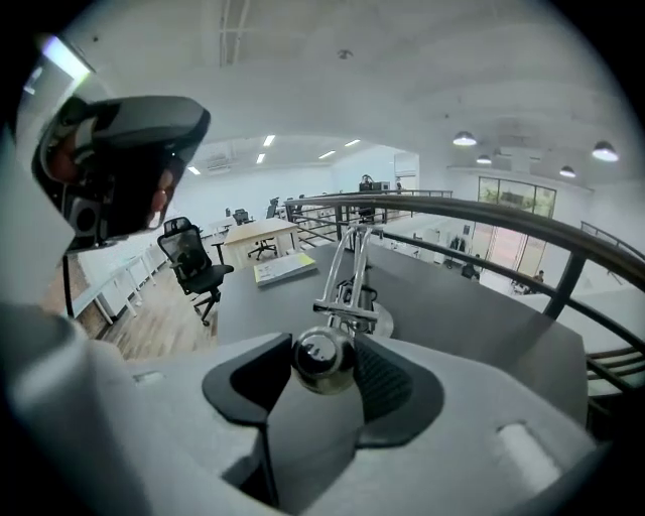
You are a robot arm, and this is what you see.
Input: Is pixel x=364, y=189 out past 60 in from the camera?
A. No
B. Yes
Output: B
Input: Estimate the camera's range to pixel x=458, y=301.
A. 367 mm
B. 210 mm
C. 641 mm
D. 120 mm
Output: A
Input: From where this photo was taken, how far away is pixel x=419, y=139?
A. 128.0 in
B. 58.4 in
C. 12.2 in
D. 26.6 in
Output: A
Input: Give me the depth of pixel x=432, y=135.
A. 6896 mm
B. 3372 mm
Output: B
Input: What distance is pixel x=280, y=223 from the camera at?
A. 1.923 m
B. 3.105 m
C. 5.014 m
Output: A
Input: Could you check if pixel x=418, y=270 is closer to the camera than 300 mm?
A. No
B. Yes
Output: A
